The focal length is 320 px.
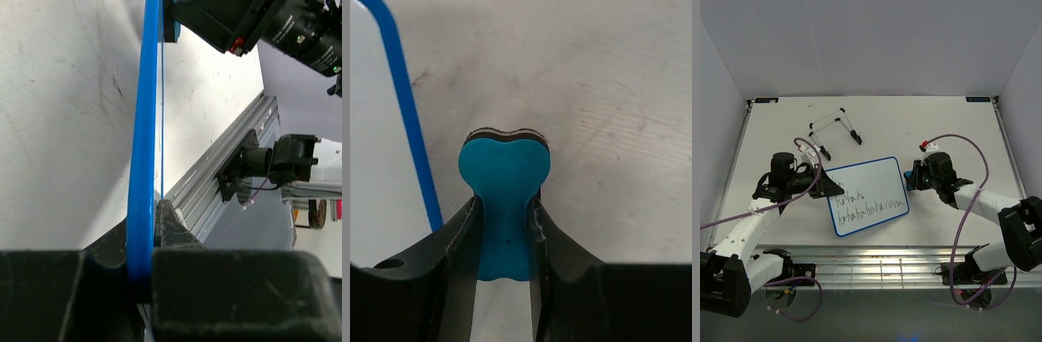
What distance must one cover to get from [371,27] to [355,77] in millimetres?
36

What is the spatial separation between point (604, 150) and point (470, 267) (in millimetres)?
110

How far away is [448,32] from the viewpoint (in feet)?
0.682

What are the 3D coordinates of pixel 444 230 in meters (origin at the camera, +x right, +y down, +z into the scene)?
(-0.025, 0.019, 0.103)

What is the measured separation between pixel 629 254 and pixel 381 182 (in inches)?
6.56

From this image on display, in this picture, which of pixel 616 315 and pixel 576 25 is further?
pixel 576 25

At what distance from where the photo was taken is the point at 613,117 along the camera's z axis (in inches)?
7.19

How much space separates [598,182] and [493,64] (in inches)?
3.79

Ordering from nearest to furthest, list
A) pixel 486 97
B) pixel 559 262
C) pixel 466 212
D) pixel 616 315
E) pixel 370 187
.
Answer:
pixel 616 315
pixel 559 262
pixel 466 212
pixel 486 97
pixel 370 187

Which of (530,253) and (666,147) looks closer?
(530,253)

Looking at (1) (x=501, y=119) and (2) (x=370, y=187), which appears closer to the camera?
(1) (x=501, y=119)

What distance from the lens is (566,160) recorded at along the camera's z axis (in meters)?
0.189

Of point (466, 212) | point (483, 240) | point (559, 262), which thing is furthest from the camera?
point (483, 240)

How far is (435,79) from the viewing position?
0.210 metres

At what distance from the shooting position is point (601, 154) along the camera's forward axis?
0.184m

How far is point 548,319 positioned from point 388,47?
8.32 inches

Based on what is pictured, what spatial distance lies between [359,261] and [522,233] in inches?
5.68

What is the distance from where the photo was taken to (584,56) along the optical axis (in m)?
0.186

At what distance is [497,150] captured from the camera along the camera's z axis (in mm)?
132

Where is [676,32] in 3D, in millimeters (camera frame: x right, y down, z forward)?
(85, -75, 174)

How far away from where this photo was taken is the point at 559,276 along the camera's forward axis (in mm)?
65

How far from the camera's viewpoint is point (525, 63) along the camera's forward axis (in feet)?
0.640

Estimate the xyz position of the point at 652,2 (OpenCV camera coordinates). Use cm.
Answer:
(7.2, -9.3, 17.7)
